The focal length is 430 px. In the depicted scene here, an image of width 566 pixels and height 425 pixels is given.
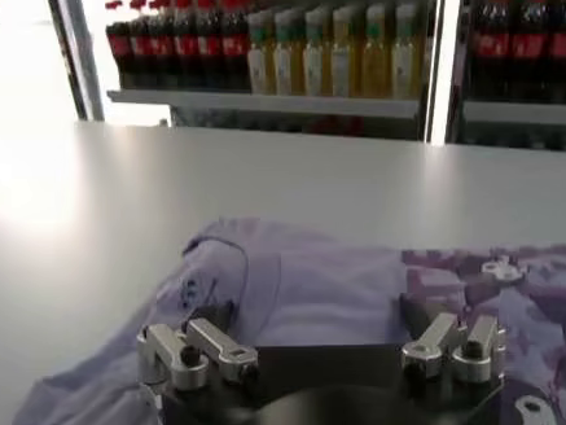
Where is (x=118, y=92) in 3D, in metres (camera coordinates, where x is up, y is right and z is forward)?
(0.347, -0.476, 1.272)

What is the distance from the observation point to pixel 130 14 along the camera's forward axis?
118.8cm

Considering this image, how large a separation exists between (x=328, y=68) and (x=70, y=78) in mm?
703

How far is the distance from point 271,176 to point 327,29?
2.350ft

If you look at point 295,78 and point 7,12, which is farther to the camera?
point 7,12

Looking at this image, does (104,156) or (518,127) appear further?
(518,127)

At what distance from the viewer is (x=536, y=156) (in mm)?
439

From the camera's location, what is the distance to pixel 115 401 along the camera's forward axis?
0.216 meters

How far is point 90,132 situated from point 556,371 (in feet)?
1.989

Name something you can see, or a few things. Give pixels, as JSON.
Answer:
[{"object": "plain purple cloth", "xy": [302, 283]}]

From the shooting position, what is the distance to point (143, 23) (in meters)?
1.161

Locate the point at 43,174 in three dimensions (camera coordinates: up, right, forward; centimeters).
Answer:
(4.2, -26.2, 48.4)

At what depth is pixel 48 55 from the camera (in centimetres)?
211.2

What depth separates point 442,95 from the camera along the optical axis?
33.42 inches

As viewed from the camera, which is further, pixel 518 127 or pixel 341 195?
pixel 518 127

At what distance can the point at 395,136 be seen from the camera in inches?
47.80

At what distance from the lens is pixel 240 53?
3.608ft

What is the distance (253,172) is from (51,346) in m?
0.253
